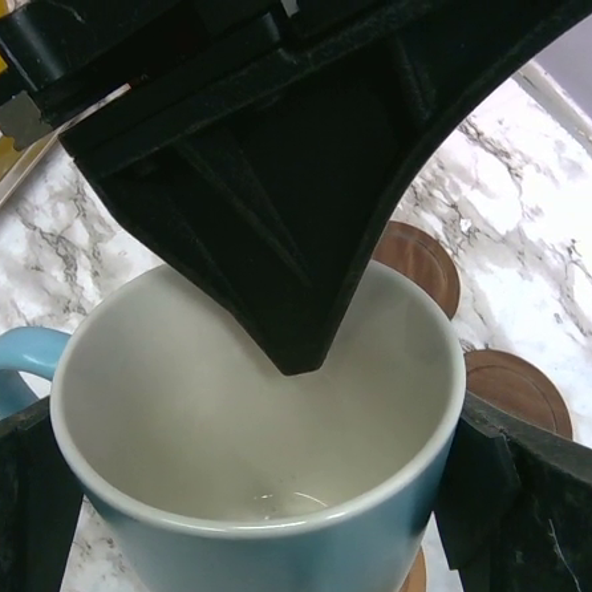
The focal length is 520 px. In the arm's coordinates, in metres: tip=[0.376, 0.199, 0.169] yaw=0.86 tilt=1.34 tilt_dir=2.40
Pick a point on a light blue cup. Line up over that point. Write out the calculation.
Light blue cup: pixel (264, 498)
Where the gripper would land: (252, 397)
Offset right in the picture ≈ 0.007 m
Offset up in the picture ≈ -0.026 m
Picture right, in the arm's axes = (cos(yaw), sin(yaw)) = (cos(0.86), sin(0.86)) = (0.652, 0.758)
Picture up, in the arm's axes = (-sin(yaw), cos(yaw)) = (-0.758, 0.652)
Move = offset right × picture right + offset up × picture up = 0.007 × (0.652, 0.758) + (-0.026) × (-0.758, 0.652) = (0.024, -0.012) m
New position = tip + move = (0.376, 0.199) + (0.024, -0.012) = (0.400, 0.187) m
Length of the move = √(0.024² + (-0.012)²) = 0.027 m
Already lined up (within 0.02 m)? 0.027 ≥ 0.02, so no
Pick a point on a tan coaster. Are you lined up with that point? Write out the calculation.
Tan coaster: pixel (405, 248)
Where the gripper would land: (252, 397)
Offset right in the picture ≈ 0.113 m
Offset up in the picture ≈ 0.150 m
Picture right, in the arm's axes = (cos(yaw), sin(yaw)) = (cos(0.86), sin(0.86)) = (0.652, 0.758)
Picture up, in the arm's axes = (-sin(yaw), cos(yaw)) = (-0.758, 0.652)
Move = offset right × picture right + offset up × picture up = 0.113 × (0.652, 0.758) + 0.150 × (-0.758, 0.652) = (-0.040, 0.183) m
New position = tip + move = (0.376, 0.199) + (-0.040, 0.183) = (0.336, 0.382) m
Length of the move = √((-0.040)² + 0.183²) = 0.187 m
Lined up (within 0.02 m)? 0.187 ≥ 0.02, so no
